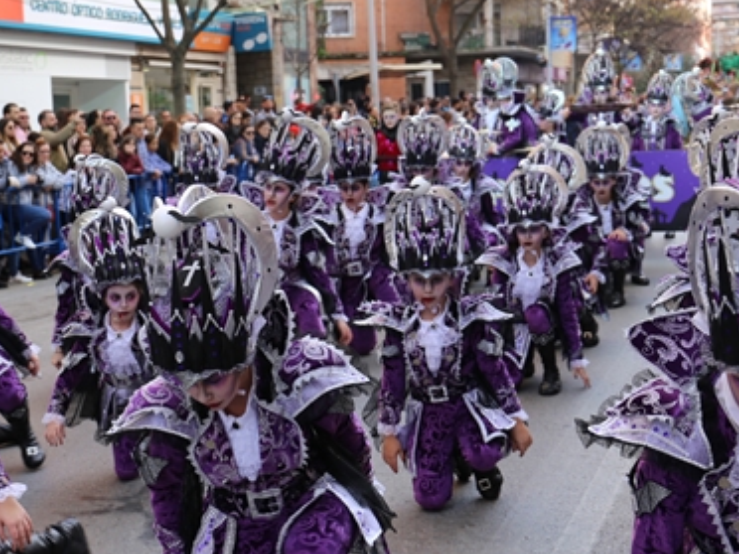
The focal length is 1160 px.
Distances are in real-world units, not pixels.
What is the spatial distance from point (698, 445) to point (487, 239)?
5.56 meters

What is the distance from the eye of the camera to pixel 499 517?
562 cm

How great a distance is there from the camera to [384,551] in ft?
12.5

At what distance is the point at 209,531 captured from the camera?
3746 millimetres

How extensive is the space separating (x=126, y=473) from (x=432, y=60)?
44.8 meters

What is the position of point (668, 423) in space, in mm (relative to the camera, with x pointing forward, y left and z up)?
(3229, -802, -398)

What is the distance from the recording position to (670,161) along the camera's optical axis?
13074 millimetres

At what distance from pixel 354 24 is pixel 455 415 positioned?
44.3 meters

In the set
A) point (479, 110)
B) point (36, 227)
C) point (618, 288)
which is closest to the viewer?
point (618, 288)

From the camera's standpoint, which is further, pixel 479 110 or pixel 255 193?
pixel 479 110

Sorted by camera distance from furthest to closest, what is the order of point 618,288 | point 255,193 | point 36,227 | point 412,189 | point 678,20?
point 678,20
point 36,227
point 618,288
point 255,193
point 412,189

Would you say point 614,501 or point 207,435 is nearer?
point 207,435

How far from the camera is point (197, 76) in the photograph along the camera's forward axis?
96.3 ft

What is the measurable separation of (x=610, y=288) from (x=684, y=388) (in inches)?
312

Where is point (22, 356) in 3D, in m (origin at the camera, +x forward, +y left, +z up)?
(6.17, 1.89, -0.43)

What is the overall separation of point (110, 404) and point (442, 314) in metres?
1.81

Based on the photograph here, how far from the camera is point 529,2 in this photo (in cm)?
5582

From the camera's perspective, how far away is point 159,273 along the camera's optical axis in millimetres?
3410

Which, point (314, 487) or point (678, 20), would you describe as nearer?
point (314, 487)

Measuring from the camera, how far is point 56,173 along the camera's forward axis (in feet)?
45.8

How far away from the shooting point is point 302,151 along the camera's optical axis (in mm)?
8163

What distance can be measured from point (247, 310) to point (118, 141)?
12.4 m

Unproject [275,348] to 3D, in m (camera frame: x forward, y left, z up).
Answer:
(3.71, 0.30, -0.23)
